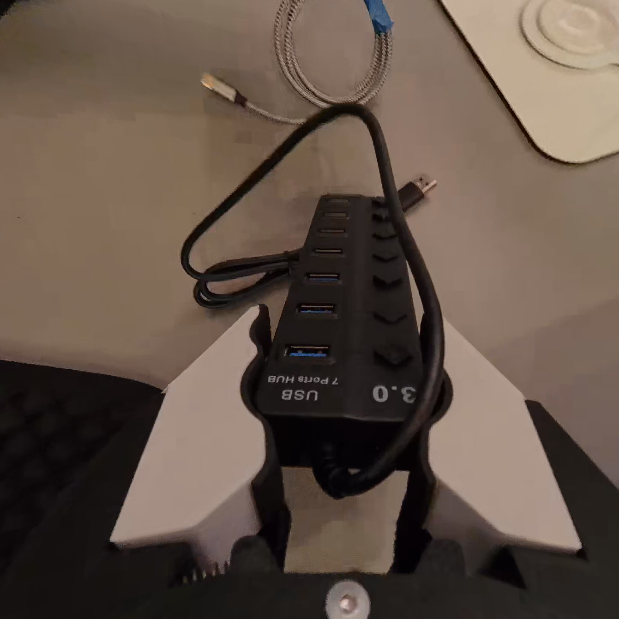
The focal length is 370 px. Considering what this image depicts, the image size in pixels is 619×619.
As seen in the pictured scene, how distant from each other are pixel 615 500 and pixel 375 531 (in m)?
0.147

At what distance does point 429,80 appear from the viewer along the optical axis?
299mm

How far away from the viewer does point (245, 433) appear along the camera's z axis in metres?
0.080

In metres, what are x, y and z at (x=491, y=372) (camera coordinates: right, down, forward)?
(0.049, 0.017, 0.094)

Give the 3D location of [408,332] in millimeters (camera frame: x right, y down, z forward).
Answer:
(31, 8, 111)

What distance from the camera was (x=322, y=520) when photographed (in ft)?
0.602

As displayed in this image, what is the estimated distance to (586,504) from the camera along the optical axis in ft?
0.193

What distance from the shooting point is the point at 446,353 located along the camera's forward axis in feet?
0.338

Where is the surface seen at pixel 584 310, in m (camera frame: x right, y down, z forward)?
(0.173, 0.002, 0.218)

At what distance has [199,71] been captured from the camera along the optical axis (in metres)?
0.315

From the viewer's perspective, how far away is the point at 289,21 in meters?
0.273

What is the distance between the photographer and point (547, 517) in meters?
0.057

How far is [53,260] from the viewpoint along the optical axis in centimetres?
25.7

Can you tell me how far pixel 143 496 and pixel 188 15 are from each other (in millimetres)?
385
